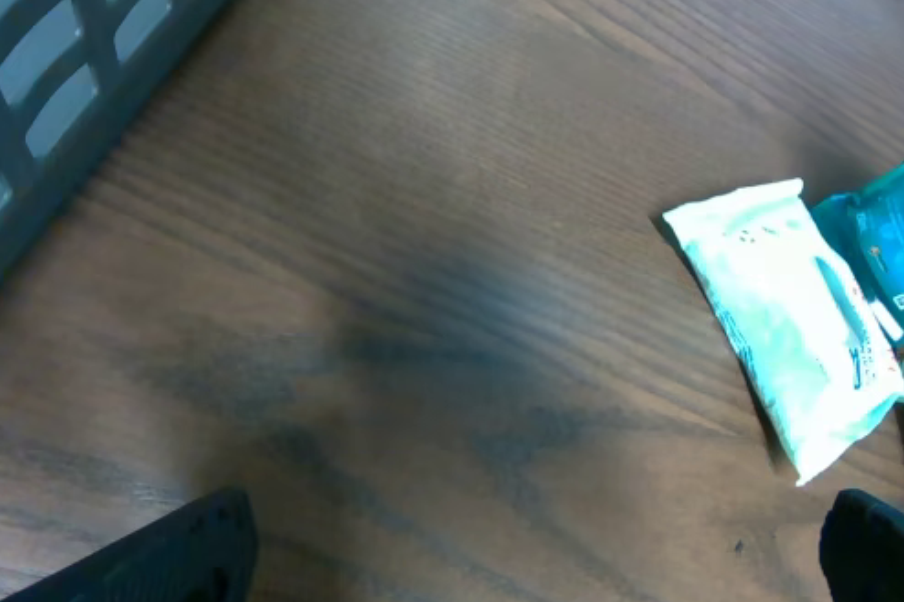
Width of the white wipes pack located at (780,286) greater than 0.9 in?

Yes

